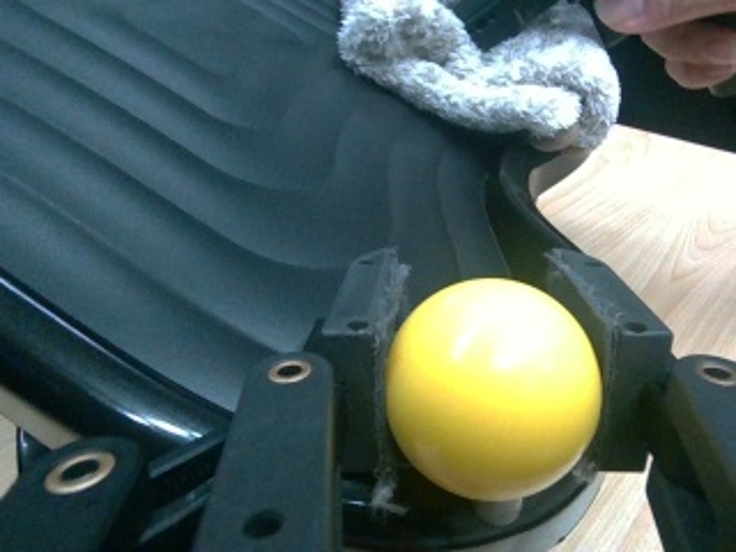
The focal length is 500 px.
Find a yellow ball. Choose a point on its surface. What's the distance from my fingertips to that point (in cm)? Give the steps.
Where the fingertips would meet: pixel (472, 285), depth ≈ 11.2 cm
Yellow ball: pixel (493, 373), depth ≈ 7.4 cm
Ahead = object depth - fingertip depth = 7.4 - 11.2 = -3.8 cm
Right of the fingertips ≈ 0.0 cm
Down from the fingertips ≈ 1.2 cm
Total distance = √(ahead² + right² + down²) = √((-3.8)² + 0.0² + 1.2²) = 4.0 cm
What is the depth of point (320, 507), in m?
0.050
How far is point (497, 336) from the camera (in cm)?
7.8
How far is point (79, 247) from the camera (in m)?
0.129
